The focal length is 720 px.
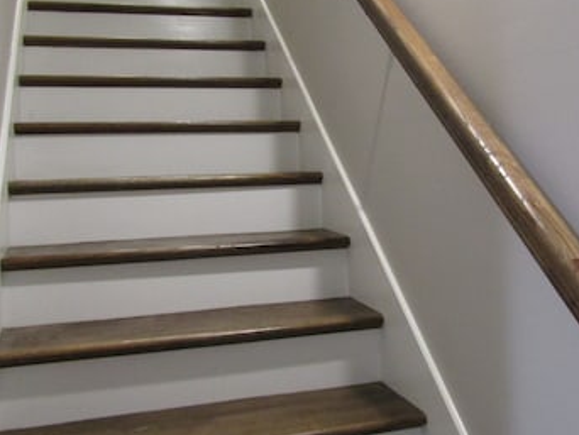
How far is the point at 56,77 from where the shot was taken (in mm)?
2364

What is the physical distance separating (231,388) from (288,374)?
13 cm

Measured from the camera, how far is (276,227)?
216cm

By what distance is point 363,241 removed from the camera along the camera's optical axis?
6.02 ft

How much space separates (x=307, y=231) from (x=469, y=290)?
2.75ft

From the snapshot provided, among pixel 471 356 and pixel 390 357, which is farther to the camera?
pixel 390 357

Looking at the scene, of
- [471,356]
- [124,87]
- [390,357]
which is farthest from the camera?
[124,87]

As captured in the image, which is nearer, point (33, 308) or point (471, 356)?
point (471, 356)

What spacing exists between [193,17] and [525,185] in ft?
7.33

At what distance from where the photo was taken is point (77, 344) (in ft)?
5.30

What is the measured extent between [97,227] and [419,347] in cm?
95

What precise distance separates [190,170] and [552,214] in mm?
1488

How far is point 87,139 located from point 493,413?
145 centimetres

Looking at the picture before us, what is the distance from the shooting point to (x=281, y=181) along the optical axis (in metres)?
2.14

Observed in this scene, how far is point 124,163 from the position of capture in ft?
7.32

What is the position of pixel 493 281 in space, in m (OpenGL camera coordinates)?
(0.36, -0.11, -1.25)

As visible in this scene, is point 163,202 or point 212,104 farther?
point 212,104

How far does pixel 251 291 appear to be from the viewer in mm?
1900

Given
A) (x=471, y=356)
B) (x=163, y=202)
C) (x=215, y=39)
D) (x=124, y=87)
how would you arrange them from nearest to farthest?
(x=471, y=356)
(x=163, y=202)
(x=124, y=87)
(x=215, y=39)

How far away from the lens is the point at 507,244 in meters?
1.20

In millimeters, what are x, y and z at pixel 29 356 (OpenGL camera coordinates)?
(-533, -282, -1571)

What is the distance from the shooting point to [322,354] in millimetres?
1735

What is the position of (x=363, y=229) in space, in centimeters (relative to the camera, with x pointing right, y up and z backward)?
(19, -3, -183)
